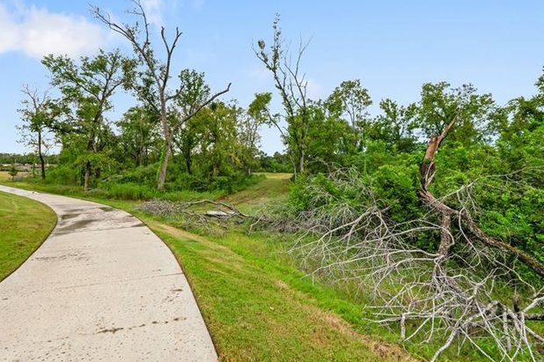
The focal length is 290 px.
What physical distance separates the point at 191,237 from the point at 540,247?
6.17 m

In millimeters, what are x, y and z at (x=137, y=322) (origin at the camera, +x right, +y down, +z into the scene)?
(-1294, 1341, 2749)

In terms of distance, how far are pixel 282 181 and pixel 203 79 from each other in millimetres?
11074

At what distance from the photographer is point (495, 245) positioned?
4.15 metres

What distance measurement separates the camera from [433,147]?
5.10m

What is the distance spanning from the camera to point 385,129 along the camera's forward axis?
2049 centimetres

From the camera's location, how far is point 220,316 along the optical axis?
2.94m

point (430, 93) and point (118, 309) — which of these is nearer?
point (118, 309)

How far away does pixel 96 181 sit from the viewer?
2093 centimetres

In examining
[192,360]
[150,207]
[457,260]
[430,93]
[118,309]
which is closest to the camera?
[192,360]

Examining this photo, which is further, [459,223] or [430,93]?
[430,93]

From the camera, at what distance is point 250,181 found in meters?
26.8

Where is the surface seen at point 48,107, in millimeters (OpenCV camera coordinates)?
(-18216, -6072, 22060)

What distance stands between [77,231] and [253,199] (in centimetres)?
1363

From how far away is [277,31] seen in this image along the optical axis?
16359 millimetres

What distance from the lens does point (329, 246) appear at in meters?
6.05

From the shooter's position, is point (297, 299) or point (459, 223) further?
point (459, 223)

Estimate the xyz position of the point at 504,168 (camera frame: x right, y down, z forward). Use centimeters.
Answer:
(482, -29, 634)

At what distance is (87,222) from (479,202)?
940cm

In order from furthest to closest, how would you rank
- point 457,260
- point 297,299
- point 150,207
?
point 150,207 → point 457,260 → point 297,299

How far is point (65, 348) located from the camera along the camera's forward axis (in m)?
2.34

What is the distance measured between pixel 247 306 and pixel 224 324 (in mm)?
462

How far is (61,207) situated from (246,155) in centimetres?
1531
